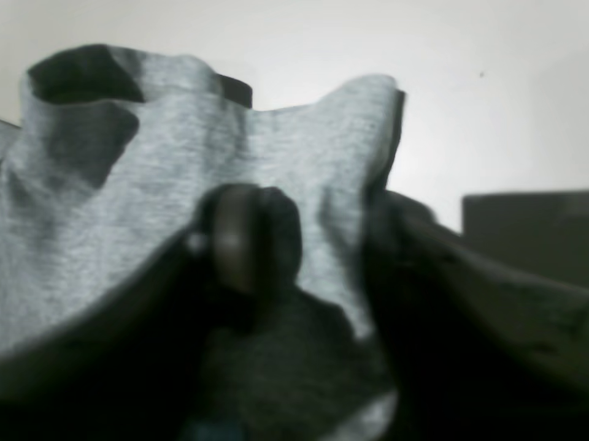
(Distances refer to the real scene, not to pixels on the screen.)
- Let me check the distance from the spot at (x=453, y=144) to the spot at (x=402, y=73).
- 27mm
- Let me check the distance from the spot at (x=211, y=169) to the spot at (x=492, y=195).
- 87mm
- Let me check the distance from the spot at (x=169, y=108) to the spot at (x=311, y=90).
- 49mm
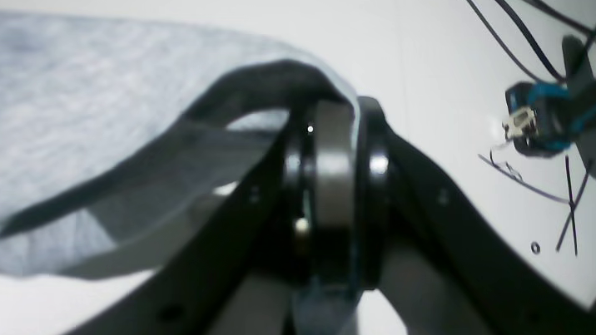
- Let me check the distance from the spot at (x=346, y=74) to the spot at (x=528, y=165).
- 230mm
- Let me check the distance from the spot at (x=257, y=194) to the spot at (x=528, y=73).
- 533mm
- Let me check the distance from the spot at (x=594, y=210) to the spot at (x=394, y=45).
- 303mm
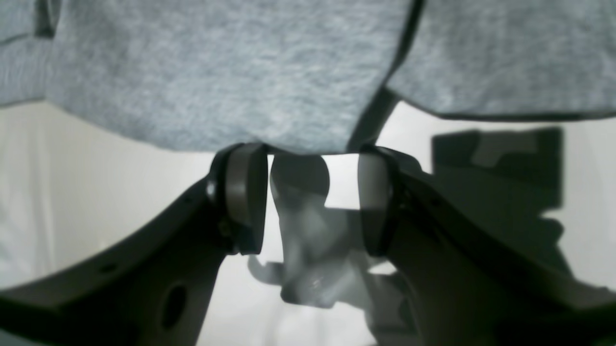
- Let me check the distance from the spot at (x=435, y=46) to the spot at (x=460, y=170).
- 52mm
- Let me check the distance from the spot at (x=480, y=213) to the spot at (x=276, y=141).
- 95mm
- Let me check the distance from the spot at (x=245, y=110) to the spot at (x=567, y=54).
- 126mm
